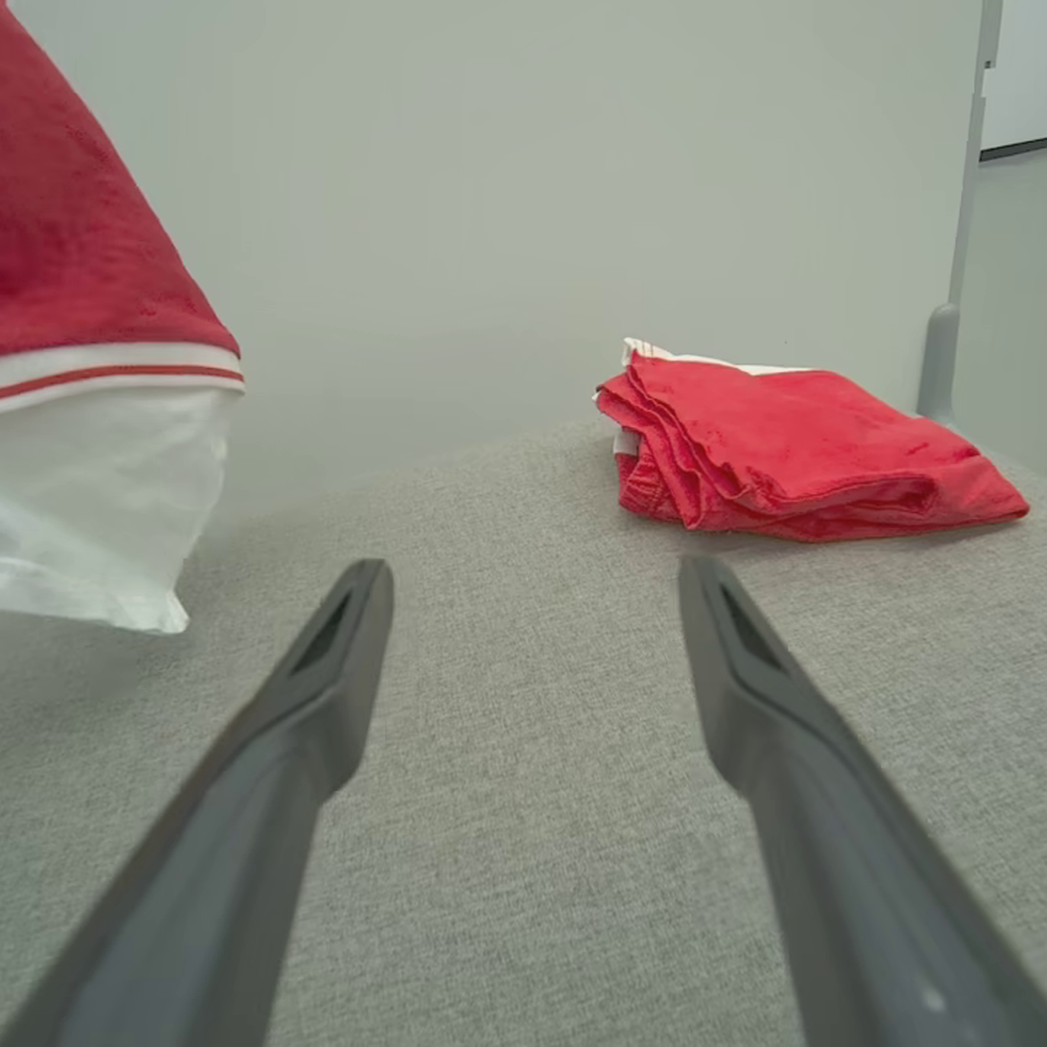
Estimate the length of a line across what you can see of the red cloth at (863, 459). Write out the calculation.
Real size ≈ 14.9 cm
Edges: (641, 440), (998, 472)
Size in pixels = sqrt((998 - 641)^2 + (472 - 440)^2) = 358 px
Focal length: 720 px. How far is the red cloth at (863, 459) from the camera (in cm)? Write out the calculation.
Distance = focal length * real size / size in pixels = 720 * 14.9 / 358 = 30.0 cm
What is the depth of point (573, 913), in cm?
19.0
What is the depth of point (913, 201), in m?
0.813
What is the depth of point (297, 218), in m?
0.669
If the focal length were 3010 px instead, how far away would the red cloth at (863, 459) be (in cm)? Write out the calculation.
Distance = focal length * real size / size in pixels = 3010 * 14.9 / 358 = 125.3 cm
